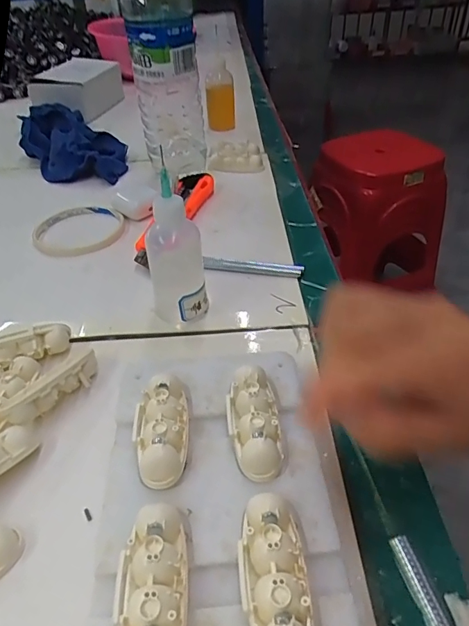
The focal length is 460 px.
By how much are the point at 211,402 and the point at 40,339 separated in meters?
0.13

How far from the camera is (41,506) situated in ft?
0.74

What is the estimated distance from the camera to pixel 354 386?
179 mm

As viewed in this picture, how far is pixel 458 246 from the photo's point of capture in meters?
1.75

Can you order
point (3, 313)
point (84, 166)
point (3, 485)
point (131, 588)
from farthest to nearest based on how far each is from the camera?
point (84, 166) > point (3, 313) > point (3, 485) > point (131, 588)

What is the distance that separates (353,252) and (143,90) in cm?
107.9

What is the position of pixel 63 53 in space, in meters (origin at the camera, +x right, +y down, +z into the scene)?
(-0.320, -0.485, 0.858)

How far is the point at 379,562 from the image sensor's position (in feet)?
0.66

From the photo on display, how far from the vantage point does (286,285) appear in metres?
0.35

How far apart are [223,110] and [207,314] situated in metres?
0.40

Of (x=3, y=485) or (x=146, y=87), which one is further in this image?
(x=146, y=87)

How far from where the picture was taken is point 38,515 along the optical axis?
224 millimetres

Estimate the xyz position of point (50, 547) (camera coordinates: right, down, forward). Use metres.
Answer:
(-0.085, 0.109, 0.213)

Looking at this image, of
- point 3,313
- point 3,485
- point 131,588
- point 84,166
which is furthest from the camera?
point 84,166

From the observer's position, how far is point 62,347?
30.4 cm

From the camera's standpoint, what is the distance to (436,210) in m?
1.18

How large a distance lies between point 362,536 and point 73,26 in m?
1.18

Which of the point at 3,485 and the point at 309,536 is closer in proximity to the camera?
the point at 309,536

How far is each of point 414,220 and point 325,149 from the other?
30.6cm

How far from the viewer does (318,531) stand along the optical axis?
192 mm

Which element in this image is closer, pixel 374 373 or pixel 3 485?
pixel 374 373

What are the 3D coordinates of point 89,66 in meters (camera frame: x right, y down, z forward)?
(-0.222, -0.379, 0.705)
